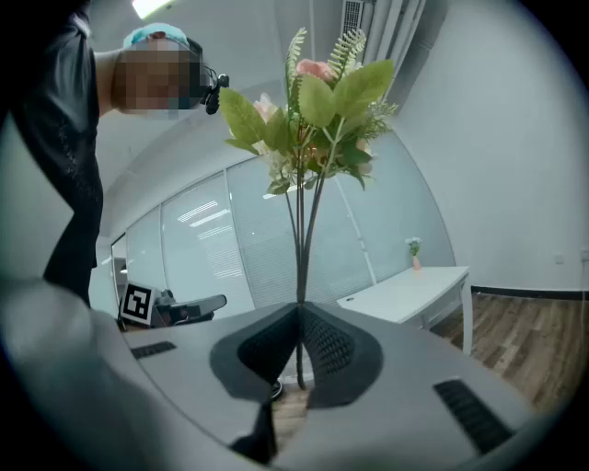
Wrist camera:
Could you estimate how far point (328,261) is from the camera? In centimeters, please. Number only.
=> 75.1
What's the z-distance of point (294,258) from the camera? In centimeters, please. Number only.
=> 76.3
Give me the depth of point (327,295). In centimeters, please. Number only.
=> 74.7
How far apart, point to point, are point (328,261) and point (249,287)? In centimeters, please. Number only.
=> 49.0
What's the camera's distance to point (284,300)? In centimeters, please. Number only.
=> 76.3
